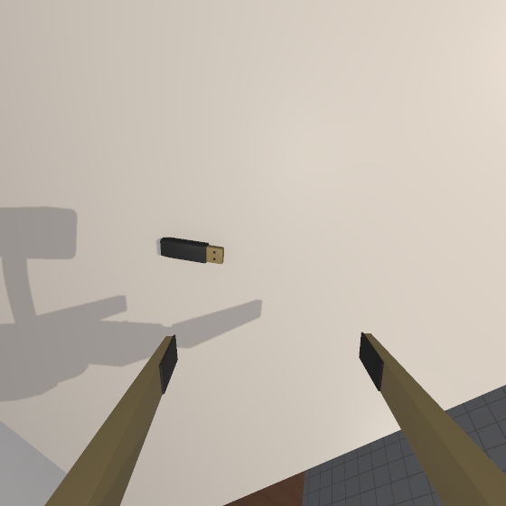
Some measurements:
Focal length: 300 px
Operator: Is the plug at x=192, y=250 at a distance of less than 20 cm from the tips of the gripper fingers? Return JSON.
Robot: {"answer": true}
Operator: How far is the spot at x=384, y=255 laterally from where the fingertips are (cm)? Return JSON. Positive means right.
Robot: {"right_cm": 7.8}
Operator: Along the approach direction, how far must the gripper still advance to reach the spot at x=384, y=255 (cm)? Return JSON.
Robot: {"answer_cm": 6.2}
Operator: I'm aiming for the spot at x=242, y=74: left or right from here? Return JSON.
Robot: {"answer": "left"}
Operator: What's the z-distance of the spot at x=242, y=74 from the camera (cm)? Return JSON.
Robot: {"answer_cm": 17.3}
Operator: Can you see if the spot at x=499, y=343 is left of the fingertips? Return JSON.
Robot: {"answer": false}
